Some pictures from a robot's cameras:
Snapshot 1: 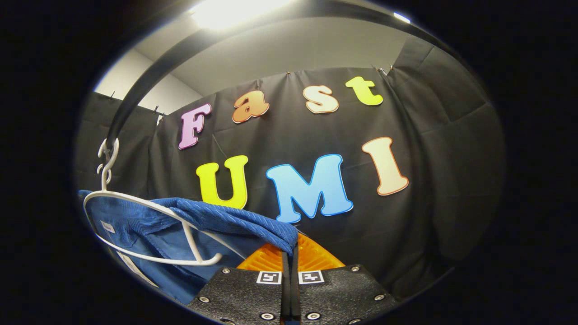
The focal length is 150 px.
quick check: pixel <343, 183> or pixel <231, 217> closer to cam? pixel <231, 217>
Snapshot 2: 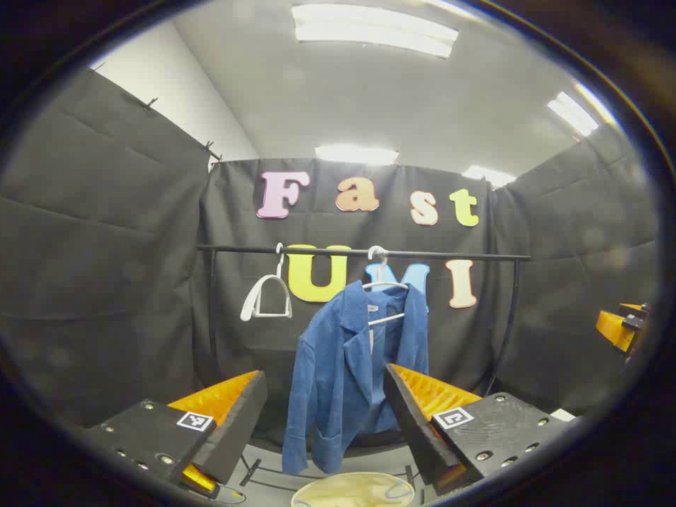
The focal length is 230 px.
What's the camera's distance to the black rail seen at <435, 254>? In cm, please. about 57 cm
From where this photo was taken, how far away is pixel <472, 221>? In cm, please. about 130 cm
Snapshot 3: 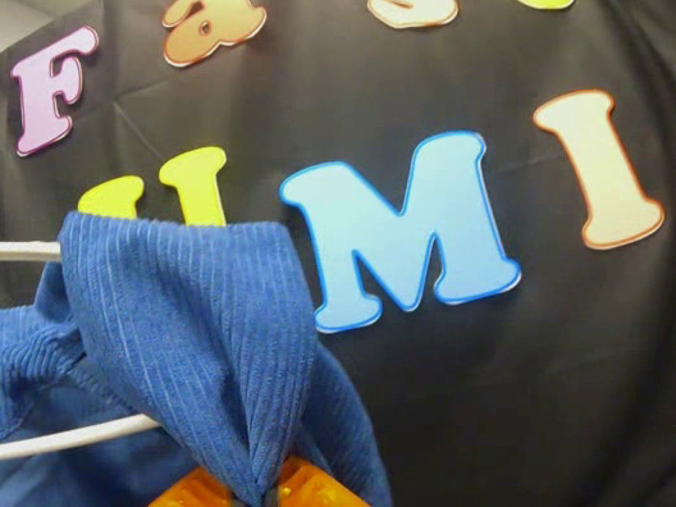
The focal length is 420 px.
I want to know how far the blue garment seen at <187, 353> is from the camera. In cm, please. about 13 cm
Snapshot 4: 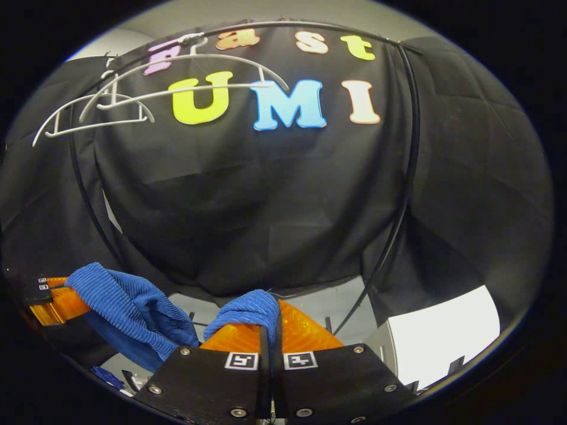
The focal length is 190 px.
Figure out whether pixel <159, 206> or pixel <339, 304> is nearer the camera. pixel <159, 206>
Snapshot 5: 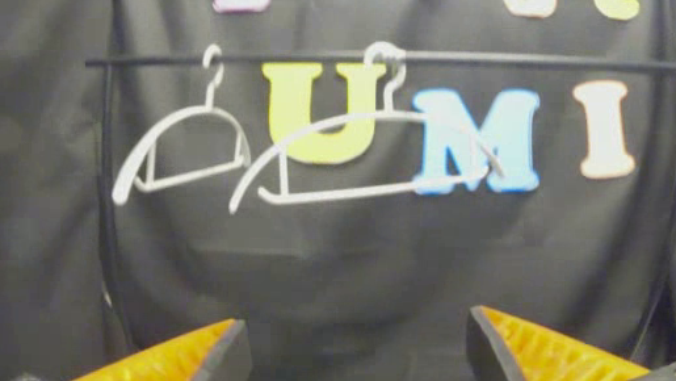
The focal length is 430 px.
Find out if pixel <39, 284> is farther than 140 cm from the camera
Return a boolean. false
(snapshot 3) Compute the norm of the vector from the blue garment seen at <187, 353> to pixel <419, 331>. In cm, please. about 61 cm
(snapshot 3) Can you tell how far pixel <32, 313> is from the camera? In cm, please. about 16 cm
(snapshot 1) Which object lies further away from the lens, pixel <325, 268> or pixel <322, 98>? pixel <322, 98>
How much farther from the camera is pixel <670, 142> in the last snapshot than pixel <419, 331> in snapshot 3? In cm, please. 29 cm
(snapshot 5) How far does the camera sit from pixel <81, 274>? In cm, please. about 101 cm
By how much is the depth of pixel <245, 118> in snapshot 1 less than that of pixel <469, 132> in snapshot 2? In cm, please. 148 cm
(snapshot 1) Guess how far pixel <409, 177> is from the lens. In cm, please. about 55 cm
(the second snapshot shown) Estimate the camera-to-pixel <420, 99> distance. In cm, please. about 189 cm
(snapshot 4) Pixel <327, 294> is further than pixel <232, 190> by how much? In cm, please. about 25 cm
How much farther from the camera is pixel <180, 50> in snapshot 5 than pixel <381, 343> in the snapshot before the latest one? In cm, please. 73 cm
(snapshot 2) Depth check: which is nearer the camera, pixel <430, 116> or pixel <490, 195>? pixel <490, 195>
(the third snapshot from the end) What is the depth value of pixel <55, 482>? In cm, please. about 13 cm
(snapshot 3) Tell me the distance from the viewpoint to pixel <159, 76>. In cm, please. about 74 cm
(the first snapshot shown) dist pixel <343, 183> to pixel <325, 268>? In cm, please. about 62 cm
